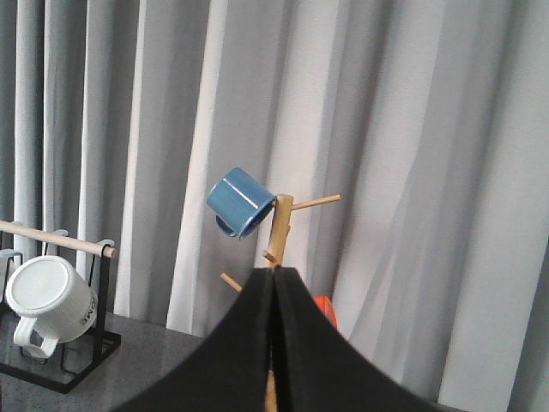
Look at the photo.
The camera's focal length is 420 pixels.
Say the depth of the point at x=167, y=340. 0.695 m
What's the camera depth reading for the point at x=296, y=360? 0.070 m
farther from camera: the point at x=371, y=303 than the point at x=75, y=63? nope
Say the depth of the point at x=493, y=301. 0.589 m
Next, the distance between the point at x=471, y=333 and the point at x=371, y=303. 0.144 m
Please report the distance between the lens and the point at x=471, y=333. 0.610 m
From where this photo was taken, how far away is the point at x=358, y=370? 0.067 m
